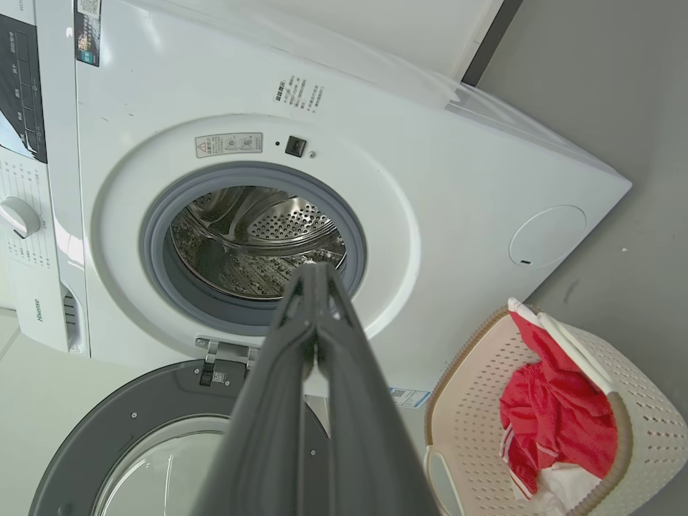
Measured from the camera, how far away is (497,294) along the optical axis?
0.61m

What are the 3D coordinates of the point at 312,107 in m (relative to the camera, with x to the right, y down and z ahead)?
(-0.035, -0.164, 0.381)

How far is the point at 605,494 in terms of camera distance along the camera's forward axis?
361 millimetres

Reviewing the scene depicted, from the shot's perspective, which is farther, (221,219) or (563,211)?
(221,219)

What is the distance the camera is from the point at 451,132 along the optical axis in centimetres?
42.3

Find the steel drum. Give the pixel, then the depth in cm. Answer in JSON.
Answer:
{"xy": [256, 239], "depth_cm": 94.6}

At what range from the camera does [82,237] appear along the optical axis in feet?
1.50

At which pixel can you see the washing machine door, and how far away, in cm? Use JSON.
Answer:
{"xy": [91, 444], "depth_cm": 49.3}

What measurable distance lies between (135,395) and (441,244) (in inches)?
21.12

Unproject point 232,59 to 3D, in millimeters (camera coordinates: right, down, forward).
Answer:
(-112, -200, 342)

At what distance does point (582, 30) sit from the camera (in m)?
0.68

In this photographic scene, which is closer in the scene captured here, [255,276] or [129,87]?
[129,87]

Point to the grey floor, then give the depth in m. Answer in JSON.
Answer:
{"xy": [679, 142], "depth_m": 0.494}

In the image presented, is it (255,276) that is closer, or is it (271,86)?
(271,86)

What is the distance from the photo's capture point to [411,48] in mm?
892

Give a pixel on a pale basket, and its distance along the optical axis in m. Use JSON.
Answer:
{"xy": [648, 423], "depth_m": 0.362}

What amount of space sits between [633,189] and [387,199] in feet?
1.19

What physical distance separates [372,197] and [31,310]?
23.76 inches

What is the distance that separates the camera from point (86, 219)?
1.438 ft

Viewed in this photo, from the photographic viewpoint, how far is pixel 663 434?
1.225ft

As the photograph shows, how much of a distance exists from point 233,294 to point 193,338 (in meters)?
0.11
